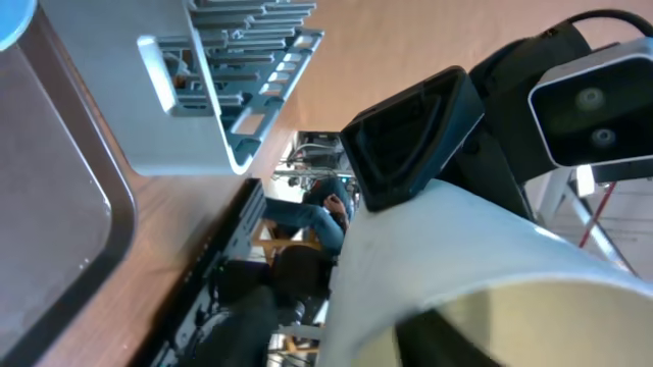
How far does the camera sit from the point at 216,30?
285mm

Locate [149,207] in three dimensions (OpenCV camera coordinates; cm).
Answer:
(-18.1, 2.3, 33.2)

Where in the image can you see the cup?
(449, 255)

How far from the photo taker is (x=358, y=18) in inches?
29.98

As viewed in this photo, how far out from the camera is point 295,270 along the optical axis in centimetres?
38.2

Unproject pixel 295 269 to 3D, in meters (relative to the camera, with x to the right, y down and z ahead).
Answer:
(-0.039, 0.098, 0.382)

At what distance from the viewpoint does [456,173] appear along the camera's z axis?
0.545 ft

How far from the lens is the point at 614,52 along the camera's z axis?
0.13 metres

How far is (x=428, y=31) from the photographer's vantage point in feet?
2.51

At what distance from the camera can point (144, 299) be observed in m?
0.33

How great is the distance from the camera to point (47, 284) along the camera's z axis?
0.757 ft

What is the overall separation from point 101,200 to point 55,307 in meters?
0.08

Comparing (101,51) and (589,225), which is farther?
(589,225)

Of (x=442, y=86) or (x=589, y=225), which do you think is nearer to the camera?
(x=442, y=86)

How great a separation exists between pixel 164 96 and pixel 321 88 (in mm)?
641

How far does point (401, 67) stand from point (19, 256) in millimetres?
789

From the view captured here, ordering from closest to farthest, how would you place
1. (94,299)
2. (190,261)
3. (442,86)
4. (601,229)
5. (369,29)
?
(442,86) → (94,299) → (190,261) → (369,29) → (601,229)

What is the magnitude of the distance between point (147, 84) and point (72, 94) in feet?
0.17
